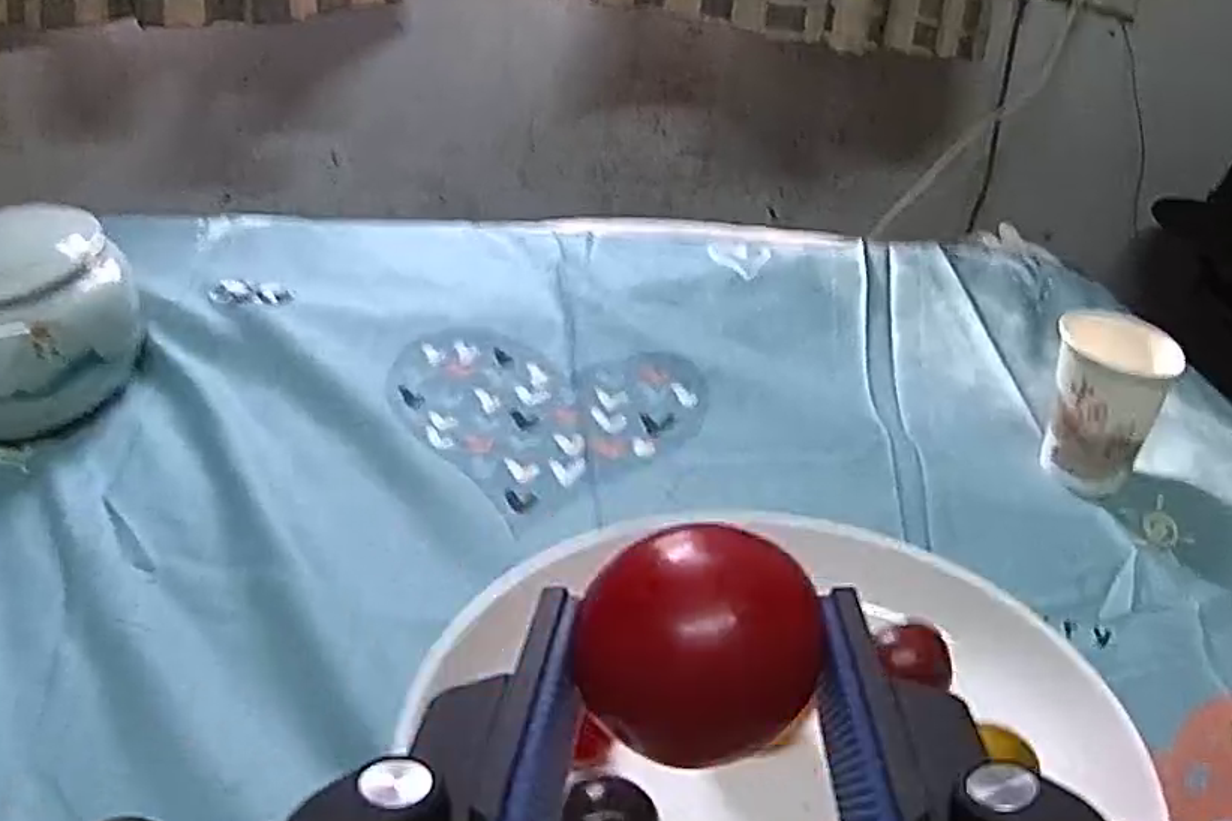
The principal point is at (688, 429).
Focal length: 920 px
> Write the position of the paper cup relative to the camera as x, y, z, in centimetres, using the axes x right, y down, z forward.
(21.4, 1.3, 44.5)
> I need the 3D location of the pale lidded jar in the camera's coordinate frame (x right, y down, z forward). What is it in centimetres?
(-31.7, -2.6, 35.2)
